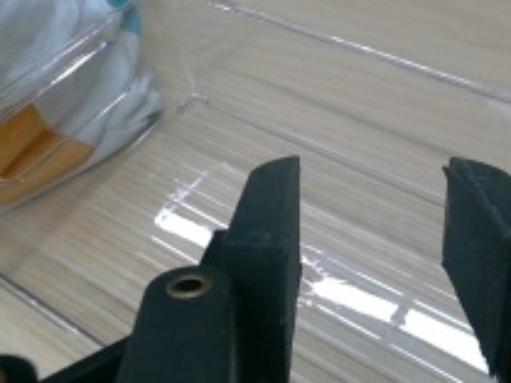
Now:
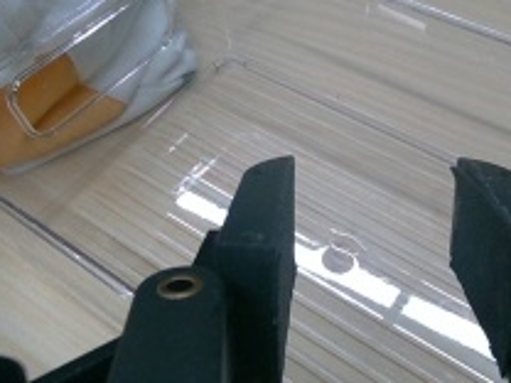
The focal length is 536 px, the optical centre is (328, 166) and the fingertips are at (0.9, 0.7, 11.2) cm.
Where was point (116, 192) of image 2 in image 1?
[85, 232]
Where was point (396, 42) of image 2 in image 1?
[352, 75]
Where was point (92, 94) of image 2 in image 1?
[59, 139]
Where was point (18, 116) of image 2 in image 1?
out of view
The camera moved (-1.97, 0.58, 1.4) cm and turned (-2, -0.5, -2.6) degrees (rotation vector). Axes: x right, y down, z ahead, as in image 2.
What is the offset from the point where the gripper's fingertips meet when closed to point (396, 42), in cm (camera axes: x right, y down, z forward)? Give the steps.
In image 1: (352, 75)
Lens distortion: small
With the camera's turn undone = (352, 75) rotated by (2, 0.5, 2.6) degrees = (361, 57)
Shift in x = 361 - 396 = -35 px
Pixels from centre = 361 - 328 = 33 px
Depth = (focal length * move right - pixels from centre * move ahead) / shift = (536 * (-1.97) - 33 * 1.4) / (-35) = (-1055.92 - 46.2) / (-35) = -1102.12 / (-35) = 31.5 cm
Right of the camera = (x - centre x) * depth / focal length = (396 - 328) * 31.5 / 536 = 4.0 cm
Down from the camera = (y - centre y) * depth / focal length = (42 - 166) * 31.5 / 536 = -7.3 cm
Offset = (right, down, depth) - fingertips = (4.0, -7.3, 31.5) - (0.9, 0.7, 11.2) = (3.1, -8.0, 20.3) cm
Between the fingers? no
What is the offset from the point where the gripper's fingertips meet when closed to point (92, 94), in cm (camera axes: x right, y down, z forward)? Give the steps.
In image 1: (59, 139)
Lens distortion: small
With the camera's turn undone = (59, 139) rotated by (2, 0.5, 2.6) degrees = (66, 108)
Shift in x = 66 - 92 = -26 px
Pixels from centre = 66 - 328 = -262 px
Depth = (focal length * move right - pixels from centre * move ahead) / shift = (536 * (-1.97) - (-262) * 1.4) / (-26) = (-1055.92 - (-366.8)) / (-26) = -689.12 / (-26) = 26.5 cm
Right of the camera = (x - centre x) * depth / focal length = (92 - 328) * 26.5 / 536 = -11.7 cm
Down from the camera = (y - centre y) * depth / focal length = (94 - 166) * 26.5 / 536 = -3.6 cm
Offset = (right, down, depth) - fingertips = (-11.7, -3.6, 26.5) - (0.9, 0.7, 11.2) = (-12.6, -4.3, 15.3) cm
Between the fingers? no
